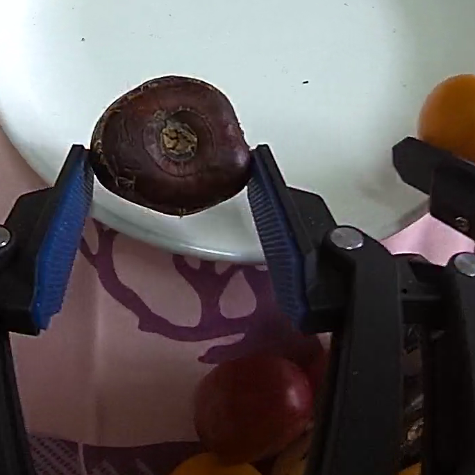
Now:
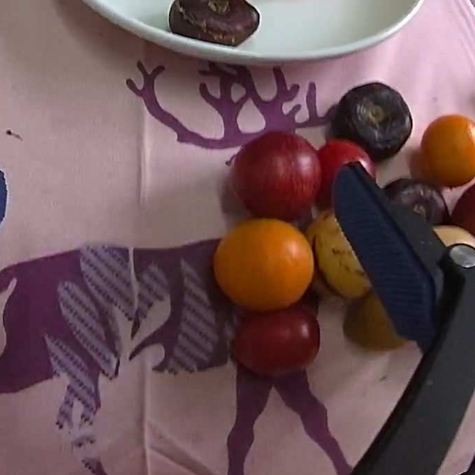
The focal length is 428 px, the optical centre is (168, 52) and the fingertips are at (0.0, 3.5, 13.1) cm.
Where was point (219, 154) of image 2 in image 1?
[191, 347]
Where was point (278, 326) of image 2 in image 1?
out of view
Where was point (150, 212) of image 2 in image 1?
[102, 406]
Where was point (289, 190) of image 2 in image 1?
[267, 429]
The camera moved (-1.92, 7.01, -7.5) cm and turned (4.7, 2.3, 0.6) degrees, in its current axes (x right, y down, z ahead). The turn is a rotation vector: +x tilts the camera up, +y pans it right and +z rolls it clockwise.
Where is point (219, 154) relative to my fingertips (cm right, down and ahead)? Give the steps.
Same point in image 1: (191, 347)
Lens distortion: too large to triangulate
Depth ≈ 19.6 cm
Right of the camera = (x - centre x) * depth / focal length = (219 - 168) * 19.6 / 428 = 2.3 cm
Down from the camera = (y - centre y) * depth / focal length = (154 - 52) * 19.6 / 428 = 4.7 cm
Offset = (right, down, depth) - fingertips = (2.3, 4.7, 19.6) - (0.0, 3.5, 13.1) = (2.3, 1.2, 6.5) cm
Between the fingers? no
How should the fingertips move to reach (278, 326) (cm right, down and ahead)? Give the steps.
Same point in image 1: out of view, so can't triangulate
Depth ≈ 12.7 cm
Right of the camera ≈ 4.0 cm
Down from the camera ≈ 9.8 cm
Offset = (right, down, depth) - fingertips = (4.0, 9.8, 12.7) - (0.0, 3.5, 13.1) = (4.0, 6.3, -0.4) cm
Between the fingers? no
